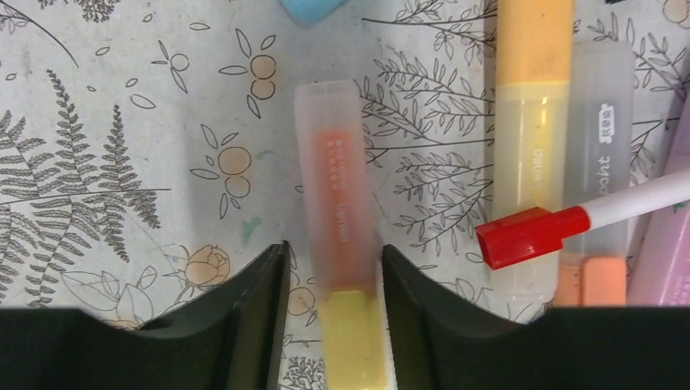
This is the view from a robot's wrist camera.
(1) What's the camera's distance to the surface at (352, 81)? I need it in cm. Just the number.
Solution: 14.5
(2) Which is the more faraway one, the surface at (536, 185) or the surface at (558, 353)?
Solution: surface at (536, 185)
(3) I'd like the distance from the camera to the surface at (6, 266). I need it in cm. Just the number.
Solution: 15.5
(4) For this image, determine the depth of the surface at (352, 274). I need it in cm. Just the number.
Solution: 13.4
(5) If you stretched a string from the surface at (558, 353) straight to the surface at (352, 274), how long would it be? I need it in cm. Just the number.
Solution: 10.2
(6) How far into the scene is the surface at (642, 260), counting from the camera? I need it in cm. Just the number.
Solution: 14.6
